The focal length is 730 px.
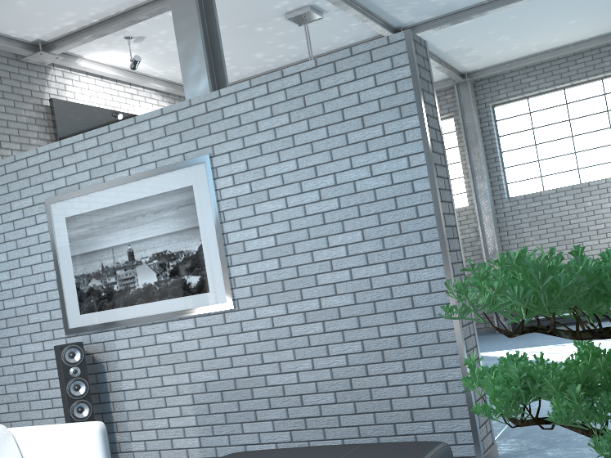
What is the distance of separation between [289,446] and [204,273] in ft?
4.04

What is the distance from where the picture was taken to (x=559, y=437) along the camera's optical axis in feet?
14.1

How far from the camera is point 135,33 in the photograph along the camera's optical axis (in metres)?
7.60

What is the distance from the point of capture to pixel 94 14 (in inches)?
275

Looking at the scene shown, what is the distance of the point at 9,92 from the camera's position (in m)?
7.36

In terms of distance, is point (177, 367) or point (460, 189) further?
point (460, 189)

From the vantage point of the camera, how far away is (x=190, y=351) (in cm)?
485

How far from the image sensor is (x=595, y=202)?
10.4 metres

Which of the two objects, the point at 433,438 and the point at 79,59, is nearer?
the point at 433,438

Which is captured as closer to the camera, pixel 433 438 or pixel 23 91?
pixel 433 438

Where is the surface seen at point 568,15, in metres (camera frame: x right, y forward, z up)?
(3.30, 9.07, 2.69)

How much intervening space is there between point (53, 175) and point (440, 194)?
2923mm

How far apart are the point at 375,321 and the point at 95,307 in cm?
215

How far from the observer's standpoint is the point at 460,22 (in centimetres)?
837

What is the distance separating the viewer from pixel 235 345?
4.68 meters

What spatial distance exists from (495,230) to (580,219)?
1.24m

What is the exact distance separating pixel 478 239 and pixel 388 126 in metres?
7.47

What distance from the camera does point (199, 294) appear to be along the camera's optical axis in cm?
479

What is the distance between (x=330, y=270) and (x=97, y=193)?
188 cm

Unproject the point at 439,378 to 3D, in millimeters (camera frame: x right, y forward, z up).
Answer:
(757, 4032, -843)

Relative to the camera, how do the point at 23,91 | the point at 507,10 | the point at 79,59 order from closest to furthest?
the point at 23,91
the point at 79,59
the point at 507,10

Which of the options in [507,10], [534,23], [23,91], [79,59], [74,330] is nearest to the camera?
[74,330]

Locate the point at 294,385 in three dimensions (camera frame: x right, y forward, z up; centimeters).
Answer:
(-7, 447, -97)
